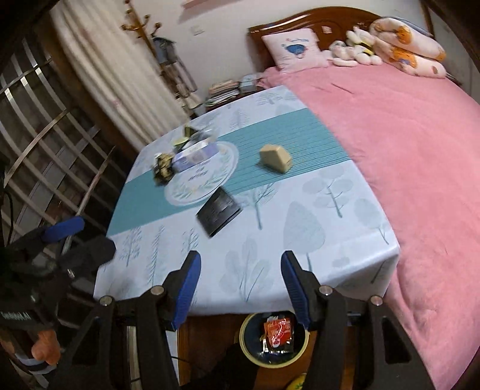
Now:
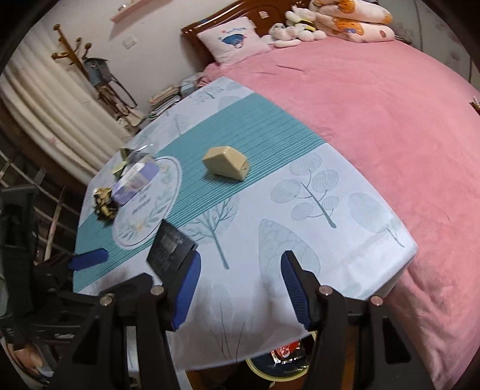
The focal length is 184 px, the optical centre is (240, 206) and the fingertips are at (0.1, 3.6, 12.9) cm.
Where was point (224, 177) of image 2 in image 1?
[272, 167]
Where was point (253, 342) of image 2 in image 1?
[266, 284]
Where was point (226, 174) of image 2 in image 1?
[274, 166]
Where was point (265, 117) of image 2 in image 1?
[313, 130]
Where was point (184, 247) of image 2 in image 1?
[231, 209]
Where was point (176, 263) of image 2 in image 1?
[223, 219]
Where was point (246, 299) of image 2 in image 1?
[268, 252]
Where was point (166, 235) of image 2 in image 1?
[220, 198]
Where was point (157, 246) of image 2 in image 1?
[209, 205]
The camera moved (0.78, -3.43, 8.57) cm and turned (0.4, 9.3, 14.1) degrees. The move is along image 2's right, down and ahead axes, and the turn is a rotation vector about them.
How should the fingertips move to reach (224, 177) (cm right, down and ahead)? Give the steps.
Match in image 1: (272, 167)
Lens distortion: small
Without the rotation = (272, 167) rotated by (-0.4, -9.3, -14.1) degrees = (232, 166)
Disparity in y = 166 - 177 = -11 px
Pixels from centre = 166 - 206 = -40 px
Depth = (focal length * move down - pixels from centre * move ahead) / disparity = (184 * (-3.43) - (-40) * 8.57) / (-11) = (-631.12 - (-342.8)) / (-11) = -288.32 / (-11) = 26.2 cm
Right of the camera = (x - centre x) * depth / focal length = (224 - 240) * 26.2 / 184 = -2.3 cm
Down from the camera = (y - centre y) * depth / focal length = (177 - 206) * 26.2 / 184 = -4.1 cm
From the fingertips = (right, down, depth) - fingertips = (-2.3, -4.1, 26.2) - (0.1, 3.6, 12.9) = (-2.4, -7.7, 13.3) cm
Is that point where the fingertips would close? no
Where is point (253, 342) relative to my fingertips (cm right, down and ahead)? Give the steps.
Match in image 1: (266, 284)
Lens distortion: too large to triangulate
Estimated depth: about 14.3 cm
Right of the camera: about 1.3 cm
Down from the camera: about 13.3 cm
From the fingertips = (right, down, depth) - fingertips = (1.3, 13.3, 14.3) - (0.1, 3.6, 12.9) = (1.2, 9.7, 1.4) cm
Is that point where the fingertips would close? no
